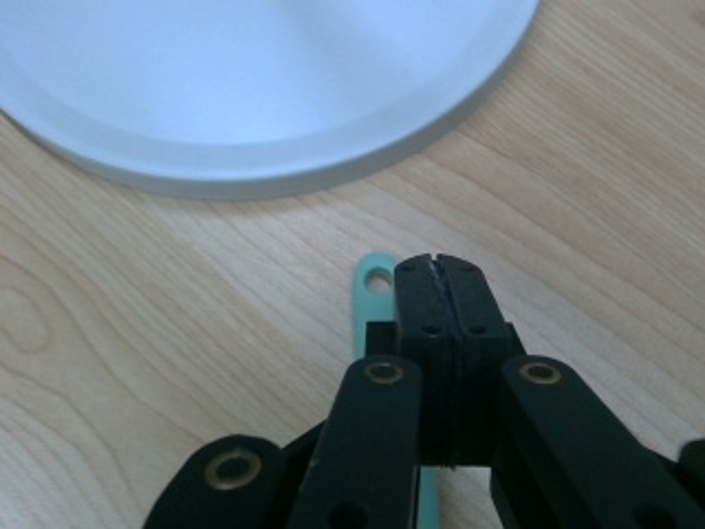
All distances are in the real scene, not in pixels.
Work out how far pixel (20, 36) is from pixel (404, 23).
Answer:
12.1 cm
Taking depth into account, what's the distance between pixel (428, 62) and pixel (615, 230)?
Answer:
7.8 cm
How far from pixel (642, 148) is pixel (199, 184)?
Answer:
13.8 cm
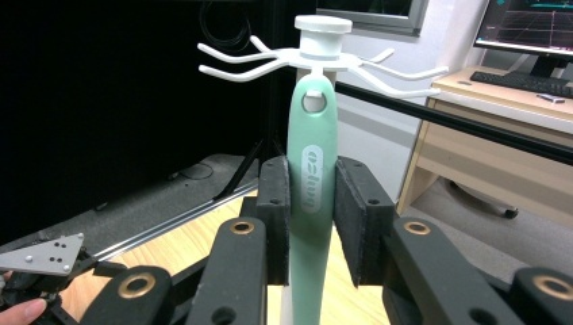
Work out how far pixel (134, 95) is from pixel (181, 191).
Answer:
62.8 cm
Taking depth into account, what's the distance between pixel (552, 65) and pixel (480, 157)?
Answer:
54.2 cm
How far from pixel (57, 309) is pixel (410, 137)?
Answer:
141.8 cm
